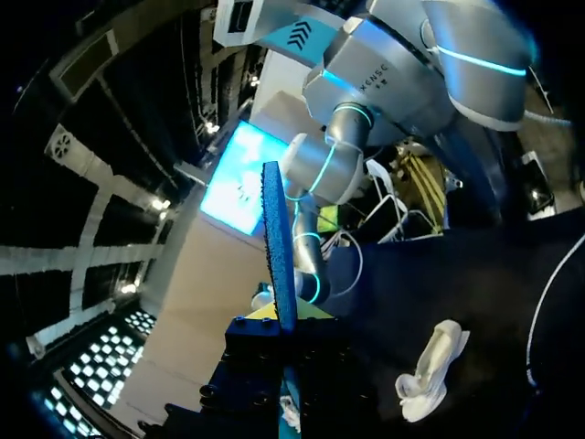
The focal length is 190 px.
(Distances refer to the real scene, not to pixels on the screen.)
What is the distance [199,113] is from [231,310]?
19.425ft

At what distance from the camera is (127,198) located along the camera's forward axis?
3.701 m

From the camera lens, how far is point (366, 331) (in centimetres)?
60.9

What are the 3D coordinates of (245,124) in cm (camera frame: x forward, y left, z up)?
(162.2, 42.9, 93.7)

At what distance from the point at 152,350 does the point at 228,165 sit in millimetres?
2466

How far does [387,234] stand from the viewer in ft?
4.046

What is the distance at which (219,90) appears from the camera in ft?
17.018

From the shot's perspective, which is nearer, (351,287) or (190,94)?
(351,287)

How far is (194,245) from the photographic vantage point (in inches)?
86.71

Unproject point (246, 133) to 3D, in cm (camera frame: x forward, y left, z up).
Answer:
(166.0, 42.3, 86.4)

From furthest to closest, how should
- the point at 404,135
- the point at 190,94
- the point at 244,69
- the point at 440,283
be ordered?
the point at 244,69 > the point at 190,94 > the point at 404,135 > the point at 440,283

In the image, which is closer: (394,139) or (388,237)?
(394,139)

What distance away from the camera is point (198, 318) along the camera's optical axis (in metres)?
2.258

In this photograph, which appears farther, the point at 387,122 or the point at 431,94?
the point at 387,122

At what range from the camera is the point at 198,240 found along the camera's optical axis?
7.263 ft

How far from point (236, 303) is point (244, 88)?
6.766m

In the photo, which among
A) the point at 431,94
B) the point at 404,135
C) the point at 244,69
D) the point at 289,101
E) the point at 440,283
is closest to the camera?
the point at 431,94

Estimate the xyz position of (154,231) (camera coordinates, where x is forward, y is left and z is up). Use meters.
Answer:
(5.570, 4.813, -0.274)

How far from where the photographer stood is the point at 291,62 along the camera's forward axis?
79.97 inches

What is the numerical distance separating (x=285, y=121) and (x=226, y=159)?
121.9 cm

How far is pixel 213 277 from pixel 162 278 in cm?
506.5

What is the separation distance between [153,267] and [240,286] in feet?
17.702

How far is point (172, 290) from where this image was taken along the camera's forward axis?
215.8 centimetres
